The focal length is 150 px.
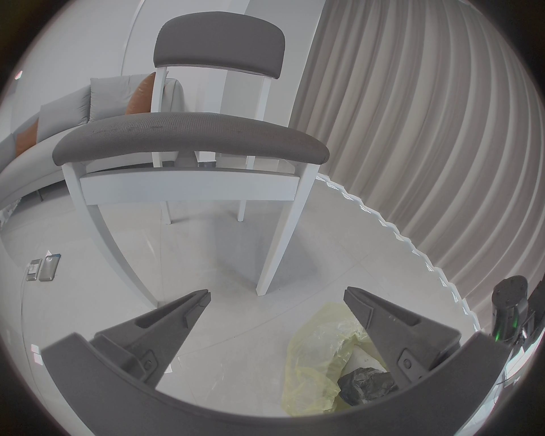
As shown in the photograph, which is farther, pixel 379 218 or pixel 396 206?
pixel 379 218

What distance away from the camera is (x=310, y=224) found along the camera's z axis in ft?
2.754

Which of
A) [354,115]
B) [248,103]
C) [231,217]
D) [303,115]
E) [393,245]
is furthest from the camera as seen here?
[303,115]

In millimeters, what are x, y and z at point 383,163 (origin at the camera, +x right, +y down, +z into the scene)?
(962, -478, 1037)

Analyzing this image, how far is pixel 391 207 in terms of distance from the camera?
1044 mm

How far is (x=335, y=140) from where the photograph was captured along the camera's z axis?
138.0cm

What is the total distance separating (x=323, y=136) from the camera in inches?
58.20

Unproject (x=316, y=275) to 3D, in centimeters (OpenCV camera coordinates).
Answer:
(18.0, 22.9, 55.9)

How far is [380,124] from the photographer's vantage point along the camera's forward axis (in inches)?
36.61

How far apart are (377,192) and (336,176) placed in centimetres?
47.5

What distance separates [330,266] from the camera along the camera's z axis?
0.612 m

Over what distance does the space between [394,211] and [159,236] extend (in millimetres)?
1590

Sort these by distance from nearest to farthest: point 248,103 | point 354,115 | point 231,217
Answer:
point 231,217, point 354,115, point 248,103

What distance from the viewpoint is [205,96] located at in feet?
2.371

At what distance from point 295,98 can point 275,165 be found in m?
1.131

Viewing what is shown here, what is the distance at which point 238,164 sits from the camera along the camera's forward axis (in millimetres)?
1331

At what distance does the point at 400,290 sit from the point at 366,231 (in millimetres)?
472

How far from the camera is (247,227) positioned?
691 millimetres

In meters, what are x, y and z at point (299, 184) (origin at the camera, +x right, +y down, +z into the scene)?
(0.042, -0.053, 0.223)

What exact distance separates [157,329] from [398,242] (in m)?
1.381

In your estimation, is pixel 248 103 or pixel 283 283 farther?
pixel 248 103

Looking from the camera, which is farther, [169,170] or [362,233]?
[362,233]

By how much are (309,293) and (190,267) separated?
0.432 metres
